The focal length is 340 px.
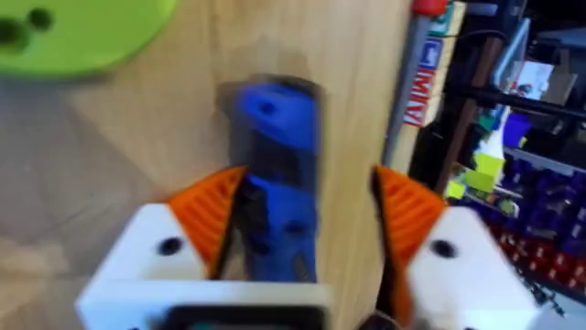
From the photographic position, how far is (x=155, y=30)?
11.9 centimetres

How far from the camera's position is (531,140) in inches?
71.72

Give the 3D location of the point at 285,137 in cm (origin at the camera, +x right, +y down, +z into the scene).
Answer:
(-0.6, -1.2, 18.1)

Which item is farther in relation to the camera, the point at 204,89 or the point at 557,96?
the point at 557,96

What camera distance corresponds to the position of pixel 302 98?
0.181 metres

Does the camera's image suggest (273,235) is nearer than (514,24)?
Yes

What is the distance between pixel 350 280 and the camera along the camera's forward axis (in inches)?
17.34

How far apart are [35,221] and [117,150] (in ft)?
0.130

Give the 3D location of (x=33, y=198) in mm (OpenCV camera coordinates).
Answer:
(-99, 14, 126)

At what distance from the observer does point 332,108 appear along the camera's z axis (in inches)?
10.28

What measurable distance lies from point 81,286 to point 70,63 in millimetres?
105

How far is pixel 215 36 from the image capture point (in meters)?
0.160

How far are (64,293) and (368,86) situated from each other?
0.828ft

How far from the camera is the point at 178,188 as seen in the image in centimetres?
17.5

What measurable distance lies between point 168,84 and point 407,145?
0.339 m

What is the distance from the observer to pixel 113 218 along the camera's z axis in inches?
6.07

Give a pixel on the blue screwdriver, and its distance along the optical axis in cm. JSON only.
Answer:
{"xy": [274, 183], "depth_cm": 18.9}
